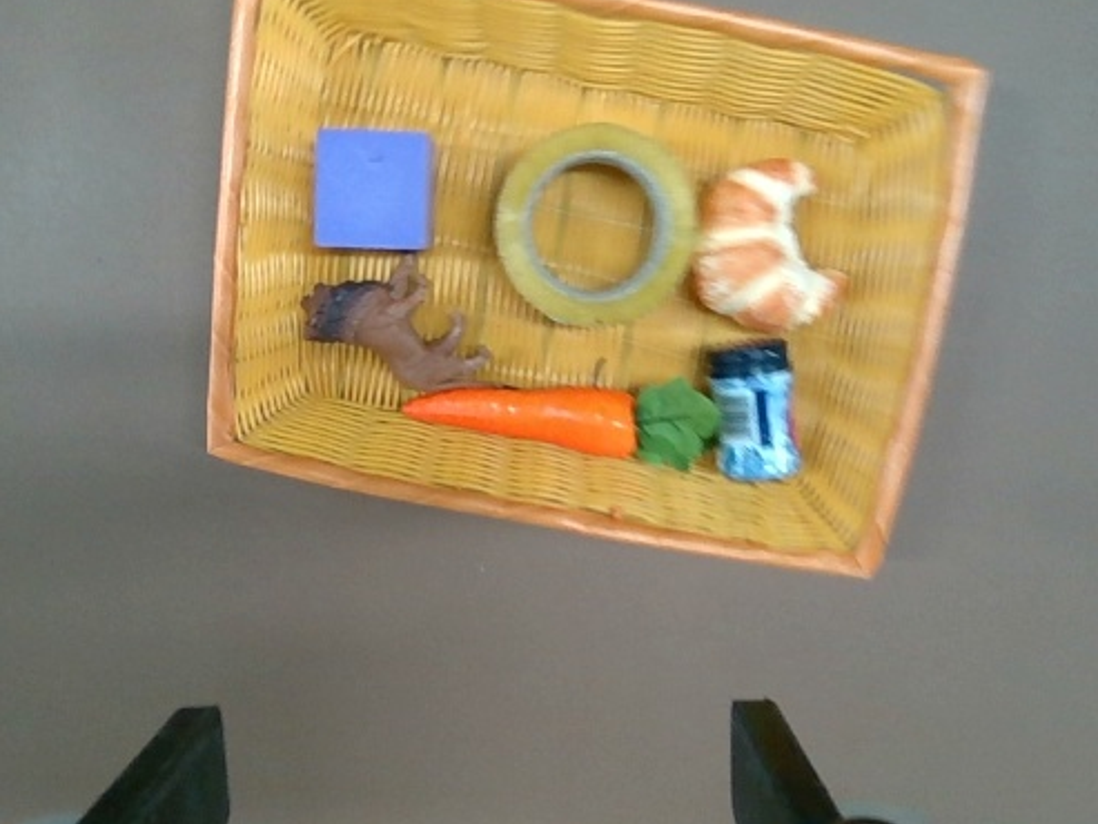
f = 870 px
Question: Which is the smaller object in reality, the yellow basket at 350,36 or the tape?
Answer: the tape

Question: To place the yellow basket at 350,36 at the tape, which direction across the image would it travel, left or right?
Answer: right

